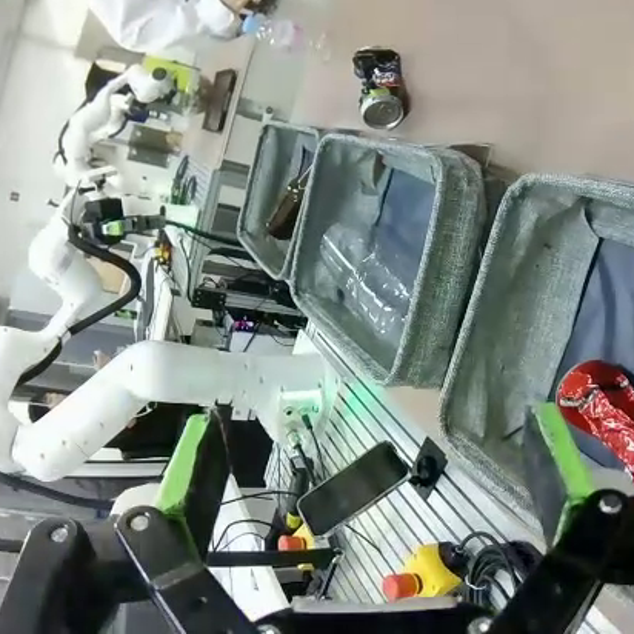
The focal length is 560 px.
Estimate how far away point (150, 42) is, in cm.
107.7
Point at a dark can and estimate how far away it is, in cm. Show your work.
Pixel: (383, 102)
Endpoints: (362, 91), (404, 84)
Apparent span = √((404 − 362)² + (91 − 84)²) = 43 px
Real span ≈ 5.9 cm
Depth = focal length × real span / apparent span = 560 × 5.9 / 43 = 76.8 cm
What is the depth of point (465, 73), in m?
0.616
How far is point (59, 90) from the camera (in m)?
4.902
